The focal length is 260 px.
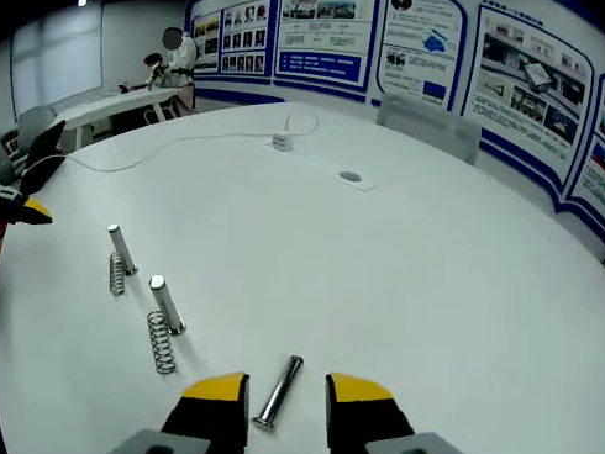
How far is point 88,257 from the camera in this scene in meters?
0.226

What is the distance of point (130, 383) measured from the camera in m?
0.134

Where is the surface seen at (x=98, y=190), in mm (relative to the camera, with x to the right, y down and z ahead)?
(-354, -75, 351)

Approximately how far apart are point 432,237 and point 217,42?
4.089m

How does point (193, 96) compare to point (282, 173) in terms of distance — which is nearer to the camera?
point (282, 173)

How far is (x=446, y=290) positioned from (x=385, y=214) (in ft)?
0.491

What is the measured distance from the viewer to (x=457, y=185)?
0.544m

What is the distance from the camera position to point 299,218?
0.330 meters

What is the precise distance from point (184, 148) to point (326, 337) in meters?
0.505

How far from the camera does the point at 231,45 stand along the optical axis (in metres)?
2.854

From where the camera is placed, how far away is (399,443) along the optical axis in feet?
0.160

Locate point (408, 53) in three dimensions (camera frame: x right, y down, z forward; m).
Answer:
(0.855, -1.417, 1.635)

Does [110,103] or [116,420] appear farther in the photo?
[110,103]

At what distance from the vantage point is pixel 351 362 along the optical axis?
0.584 ft

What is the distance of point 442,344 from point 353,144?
54.9 centimetres

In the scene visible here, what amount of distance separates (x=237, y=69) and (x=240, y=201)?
3469 millimetres

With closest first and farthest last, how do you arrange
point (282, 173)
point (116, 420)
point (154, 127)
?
point (116, 420) < point (282, 173) < point (154, 127)

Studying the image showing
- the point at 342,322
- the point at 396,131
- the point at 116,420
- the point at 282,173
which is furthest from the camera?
the point at 396,131

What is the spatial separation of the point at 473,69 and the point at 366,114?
108.4 centimetres

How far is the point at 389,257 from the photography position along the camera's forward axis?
0.288m

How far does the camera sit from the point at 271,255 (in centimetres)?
26.6

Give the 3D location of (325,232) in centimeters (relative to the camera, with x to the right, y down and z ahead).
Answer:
(2.7, 0.7, 31.2)

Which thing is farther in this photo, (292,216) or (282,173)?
(282,173)
